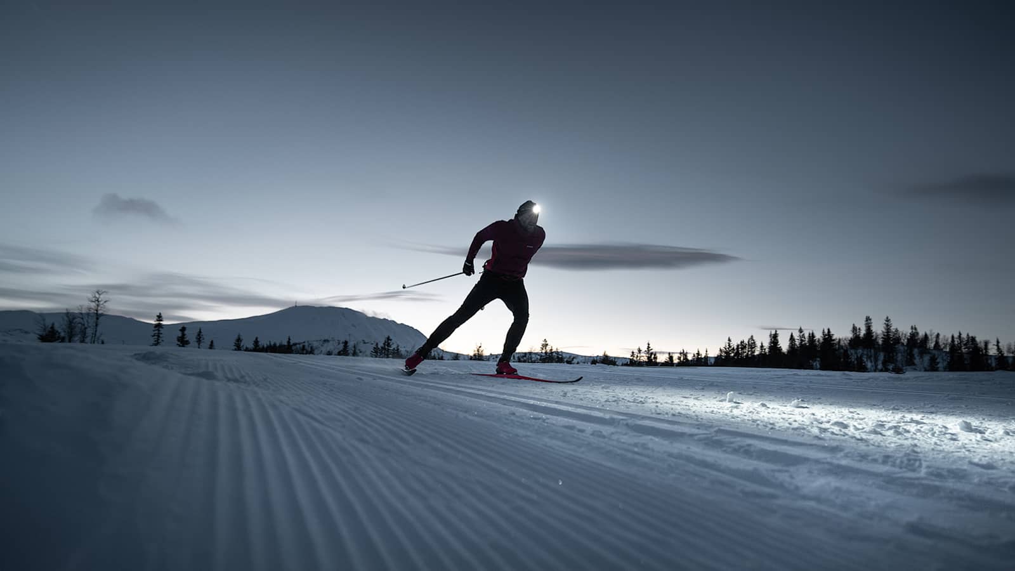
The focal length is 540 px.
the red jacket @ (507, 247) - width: 50 centimeters.
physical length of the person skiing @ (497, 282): 188 centimeters.
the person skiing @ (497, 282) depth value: 490 centimeters.
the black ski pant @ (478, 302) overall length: 115 centimeters.
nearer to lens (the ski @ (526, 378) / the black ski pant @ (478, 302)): The ski.
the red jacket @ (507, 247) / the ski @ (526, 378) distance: 124 centimeters.
